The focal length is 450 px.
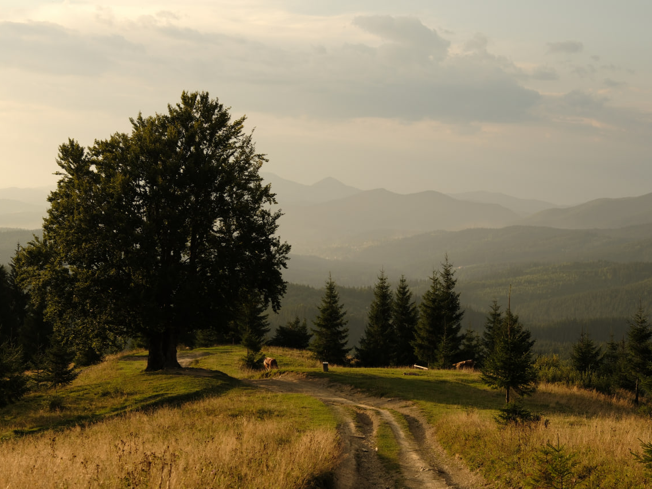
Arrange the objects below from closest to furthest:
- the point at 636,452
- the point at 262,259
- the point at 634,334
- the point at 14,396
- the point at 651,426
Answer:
the point at 636,452 < the point at 651,426 < the point at 14,396 < the point at 262,259 < the point at 634,334

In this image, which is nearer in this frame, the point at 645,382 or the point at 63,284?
the point at 63,284

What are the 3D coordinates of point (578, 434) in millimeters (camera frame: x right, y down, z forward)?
(8837, 6651, 15498)

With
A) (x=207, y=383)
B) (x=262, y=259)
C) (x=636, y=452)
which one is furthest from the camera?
(x=262, y=259)

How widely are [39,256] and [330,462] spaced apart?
27.3 metres

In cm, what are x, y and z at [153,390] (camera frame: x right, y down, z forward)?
(-1062, 897, 2768)

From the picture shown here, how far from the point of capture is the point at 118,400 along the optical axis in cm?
2595

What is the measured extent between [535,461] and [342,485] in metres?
5.85

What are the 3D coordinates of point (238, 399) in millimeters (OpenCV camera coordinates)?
(-4744, 8382, 24271)

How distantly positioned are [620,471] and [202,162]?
95.8 feet

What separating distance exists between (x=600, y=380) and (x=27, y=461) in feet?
140

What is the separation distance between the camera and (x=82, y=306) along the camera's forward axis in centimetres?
3098

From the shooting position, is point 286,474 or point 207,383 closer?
point 286,474

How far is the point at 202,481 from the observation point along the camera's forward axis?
1045 cm

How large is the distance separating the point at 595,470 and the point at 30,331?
73.8 m

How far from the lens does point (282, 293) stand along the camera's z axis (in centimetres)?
3574

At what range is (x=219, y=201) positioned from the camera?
3302 centimetres

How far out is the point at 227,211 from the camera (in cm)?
3313

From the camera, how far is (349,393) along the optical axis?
2922cm

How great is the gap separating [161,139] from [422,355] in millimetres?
41069

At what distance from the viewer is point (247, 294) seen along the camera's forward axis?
35714mm

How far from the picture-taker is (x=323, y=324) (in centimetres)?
5654
